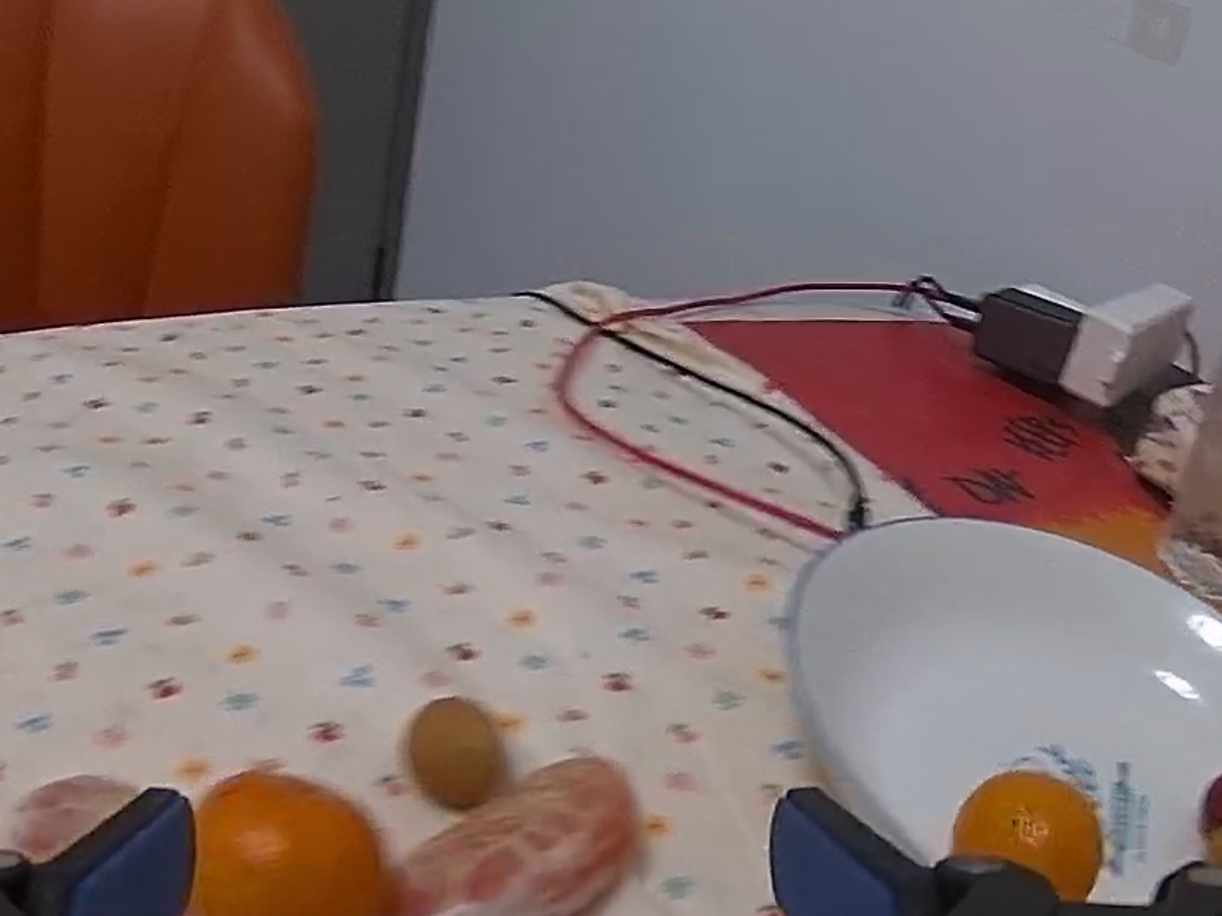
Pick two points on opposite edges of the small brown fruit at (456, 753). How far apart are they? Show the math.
Actual size ≈ 2.4 cm
Endpoints: (405, 765), (502, 743)
Size in the image = √((502 − 405)² + (765 − 743)²) = 99 px
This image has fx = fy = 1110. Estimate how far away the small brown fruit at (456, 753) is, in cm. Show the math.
Distance = focal length × actual size ÷ size in the image = 1110 × 2.4 ÷ 99 = 26.9 cm
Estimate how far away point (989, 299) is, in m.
0.610
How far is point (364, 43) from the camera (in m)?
1.813
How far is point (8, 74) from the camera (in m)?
0.830
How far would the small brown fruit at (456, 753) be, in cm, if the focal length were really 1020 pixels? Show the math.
Distance = focal length × actual size ÷ size in the image = 1020 × 2.4 ÷ 99 = 24.7 cm
